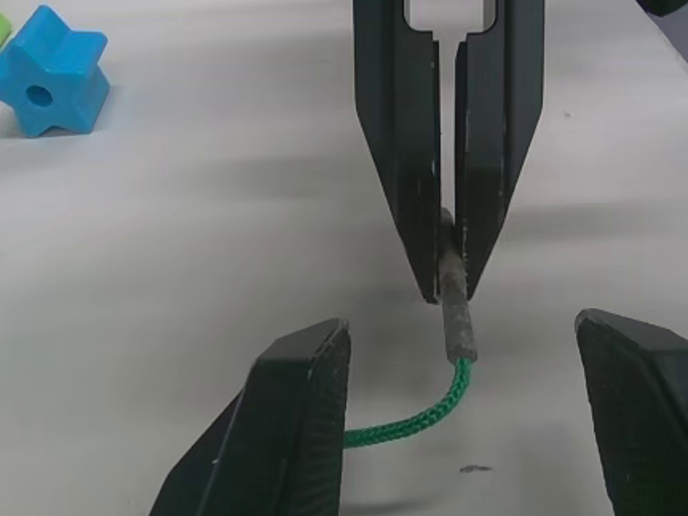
How far is the point at (334,456) from the point at (457,250) in centimeters?
=> Roughly 5.8 cm.
The point at (302,277) or the point at (268,206): which one is farther away from the camera?
=> The point at (268,206).
State how much farther from the camera the point at (462,75) is than the point at (334,456). [centimeters]
=> Roughly 4.0 cm.
